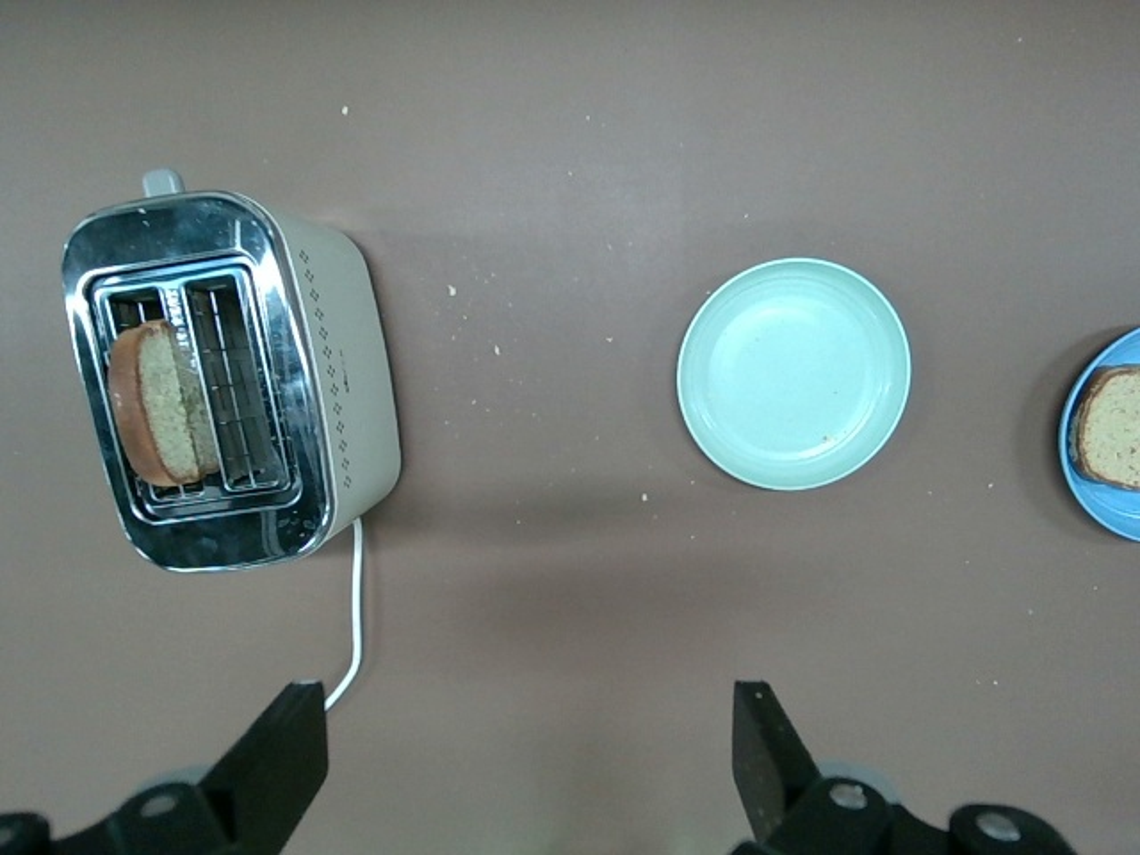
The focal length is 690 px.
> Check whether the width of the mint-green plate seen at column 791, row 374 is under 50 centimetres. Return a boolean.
True
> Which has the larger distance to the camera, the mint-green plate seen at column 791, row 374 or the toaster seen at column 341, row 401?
The mint-green plate
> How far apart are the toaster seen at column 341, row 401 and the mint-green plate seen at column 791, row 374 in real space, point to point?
37.4 centimetres
